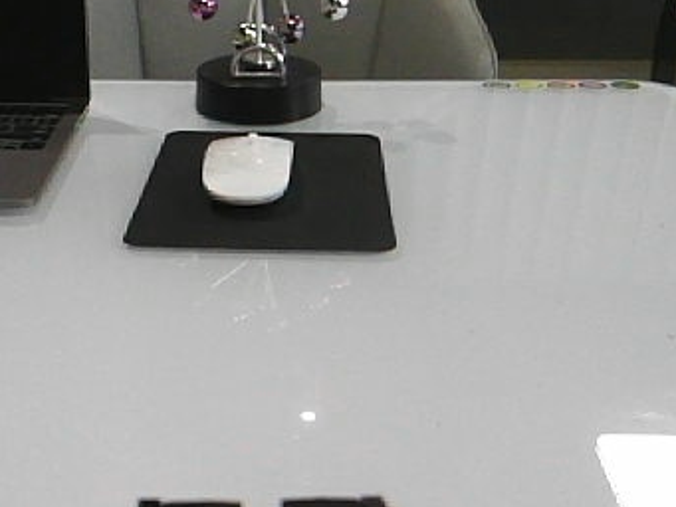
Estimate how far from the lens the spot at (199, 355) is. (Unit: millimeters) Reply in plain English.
The estimated depth of the spot at (199, 355) from the camera is 466 millimeters.
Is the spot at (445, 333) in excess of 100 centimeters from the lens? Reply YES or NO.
NO
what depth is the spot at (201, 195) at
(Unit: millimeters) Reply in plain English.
The z-distance from the camera to the spot at (201, 195) is 642 millimeters.
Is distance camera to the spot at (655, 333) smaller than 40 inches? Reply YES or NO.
YES
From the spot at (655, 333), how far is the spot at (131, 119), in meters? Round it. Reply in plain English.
Measured in 3D, the distance from the spot at (655, 333) to the spot at (131, 119) is 0.45 meters.
